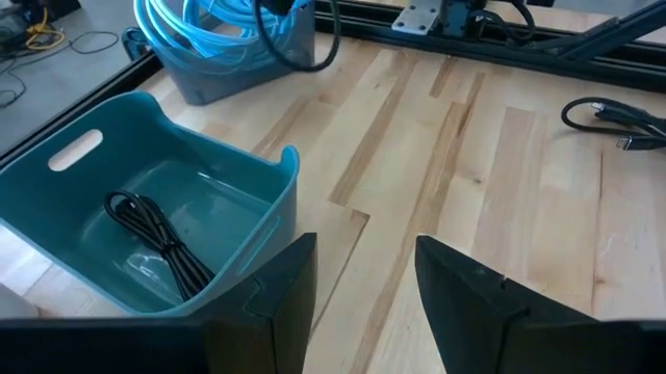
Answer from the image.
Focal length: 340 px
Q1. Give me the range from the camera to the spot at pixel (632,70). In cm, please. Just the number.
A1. 37.9

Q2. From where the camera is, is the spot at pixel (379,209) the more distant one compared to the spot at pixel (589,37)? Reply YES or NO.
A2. NO

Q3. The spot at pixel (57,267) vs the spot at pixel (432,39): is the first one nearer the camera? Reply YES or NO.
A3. YES

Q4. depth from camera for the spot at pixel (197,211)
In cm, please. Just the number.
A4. 30.9

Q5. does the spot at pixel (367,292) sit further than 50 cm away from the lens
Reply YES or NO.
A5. NO

